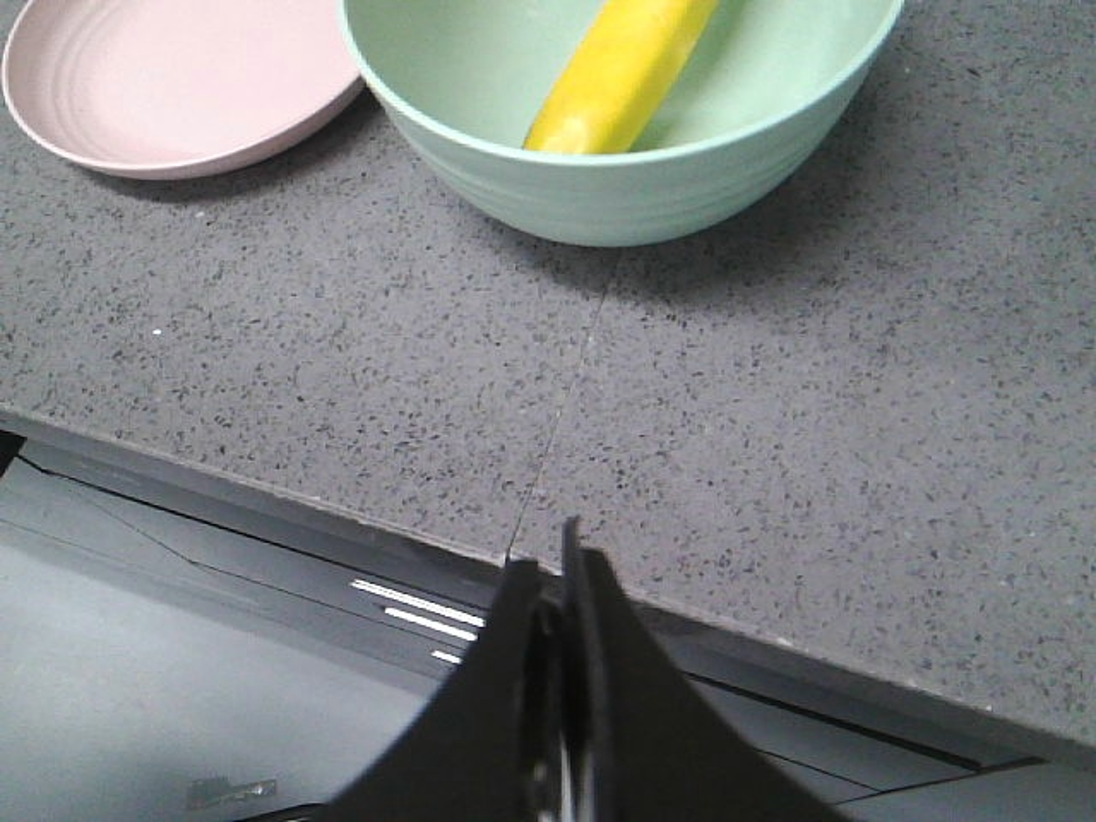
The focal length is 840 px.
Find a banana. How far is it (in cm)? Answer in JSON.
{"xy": [615, 77], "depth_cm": 32.5}
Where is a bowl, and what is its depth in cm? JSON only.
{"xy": [632, 165], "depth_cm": 24.8}
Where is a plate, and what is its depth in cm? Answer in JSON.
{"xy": [172, 84], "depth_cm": 42.5}
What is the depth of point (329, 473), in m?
0.32
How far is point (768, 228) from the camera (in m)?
0.35
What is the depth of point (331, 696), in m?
1.11
